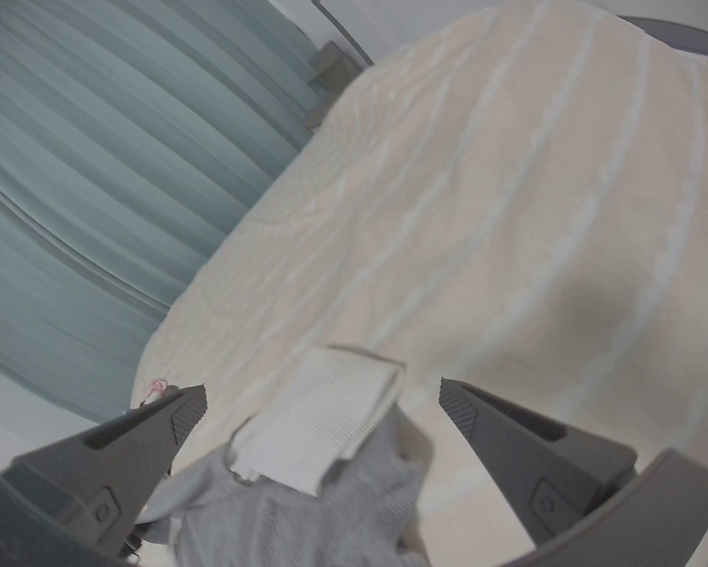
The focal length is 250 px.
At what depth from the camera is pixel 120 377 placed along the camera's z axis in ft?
4.37

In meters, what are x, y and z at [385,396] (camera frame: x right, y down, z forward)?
(0.027, 0.090, 0.192)

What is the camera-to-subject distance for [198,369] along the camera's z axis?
1.726 feet

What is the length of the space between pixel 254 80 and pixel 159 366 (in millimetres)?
1445

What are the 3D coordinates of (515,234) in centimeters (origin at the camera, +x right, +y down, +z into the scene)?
(14.6, -4.1, 20.3)

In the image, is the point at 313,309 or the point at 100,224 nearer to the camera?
the point at 313,309

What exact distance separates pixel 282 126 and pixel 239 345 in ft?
4.06

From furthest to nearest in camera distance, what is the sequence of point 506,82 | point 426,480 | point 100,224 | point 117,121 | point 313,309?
point 100,224 → point 117,121 → point 313,309 → point 506,82 → point 426,480

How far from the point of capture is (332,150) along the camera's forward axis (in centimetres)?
65.6

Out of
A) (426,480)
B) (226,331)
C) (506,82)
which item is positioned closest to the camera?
(426,480)

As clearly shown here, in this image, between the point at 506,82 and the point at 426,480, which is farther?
the point at 506,82

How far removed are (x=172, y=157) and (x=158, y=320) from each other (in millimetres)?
991

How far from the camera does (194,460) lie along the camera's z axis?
342mm

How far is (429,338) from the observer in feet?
0.72

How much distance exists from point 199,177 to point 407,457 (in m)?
1.40

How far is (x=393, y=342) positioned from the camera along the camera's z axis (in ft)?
0.79

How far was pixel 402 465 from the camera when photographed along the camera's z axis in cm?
15.4

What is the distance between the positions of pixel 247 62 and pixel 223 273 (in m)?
1.12

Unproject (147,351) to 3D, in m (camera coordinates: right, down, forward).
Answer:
(-1.133, 0.409, 1.091)

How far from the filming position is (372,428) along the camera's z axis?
181mm

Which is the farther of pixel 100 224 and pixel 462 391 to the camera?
pixel 100 224

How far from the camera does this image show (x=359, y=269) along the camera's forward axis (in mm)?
316

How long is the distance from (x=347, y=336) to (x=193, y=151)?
50.55 inches
